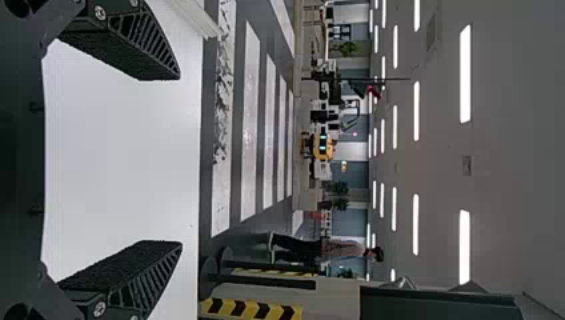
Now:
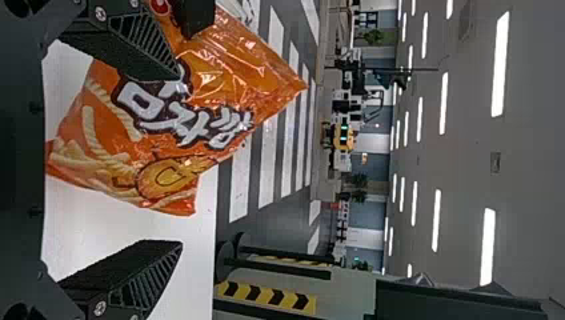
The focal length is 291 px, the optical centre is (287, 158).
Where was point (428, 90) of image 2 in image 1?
[401, 98]
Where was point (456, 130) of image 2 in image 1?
[429, 136]
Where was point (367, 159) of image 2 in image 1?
[346, 167]
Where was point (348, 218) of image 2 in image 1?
[331, 226]
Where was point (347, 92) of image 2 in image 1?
[324, 102]
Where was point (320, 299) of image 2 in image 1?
[306, 310]
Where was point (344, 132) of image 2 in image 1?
[323, 141]
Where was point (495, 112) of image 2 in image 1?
[463, 119]
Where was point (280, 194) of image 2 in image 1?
[262, 205]
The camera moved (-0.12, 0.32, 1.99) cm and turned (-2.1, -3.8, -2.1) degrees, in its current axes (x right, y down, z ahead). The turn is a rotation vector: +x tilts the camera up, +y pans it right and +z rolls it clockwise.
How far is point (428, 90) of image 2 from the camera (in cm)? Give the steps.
Same point in image 1: (401, 98)
Lens distortion: small
With the camera's turn undone = (401, 98) rotated by (2.1, 3.8, 2.1) degrees = (427, 90)
Shift in x = 427 − 428 = -1 px, too small to triangulate
Depth by eye ≈ 721.6 cm
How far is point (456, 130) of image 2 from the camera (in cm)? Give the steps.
Same point in image 1: (429, 136)
Lens distortion: small
With the camera's turn undone = (429, 136) rotated by (2.1, 3.8, 2.1) degrees = (455, 130)
Shift in x = 455 − 456 = -1 px, too small to triangulate
Depth by eye ≈ 506.8 cm
